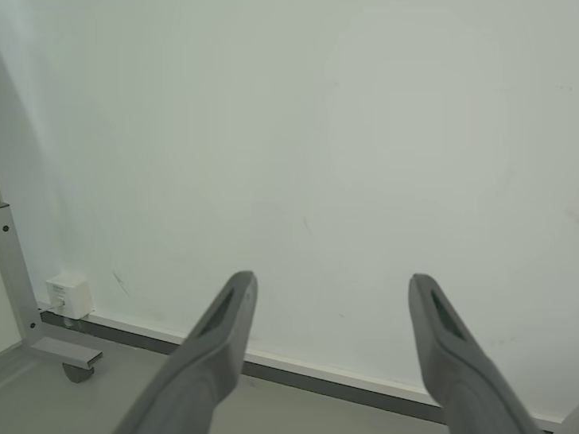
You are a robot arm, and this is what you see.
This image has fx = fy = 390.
Prompt: If I'm looking through this camera, how far away is the point at (359, 362)? Use a full sentence.
Response: Measured from the camera, the point at (359, 362) is 29.1 inches away.

Prompt: Would you say the point at (129, 373) or the point at (170, 89) is farther from the camera? Use a full sentence.
Response: Between the point at (129, 373) and the point at (170, 89), the greater distance from the camera belongs to the point at (129, 373).

Prompt: If I'm looking through this camera, how far away is the point at (123, 29)? Use a full sentence.
Response: The camera is separated from the point at (123, 29) by 29.6 inches.

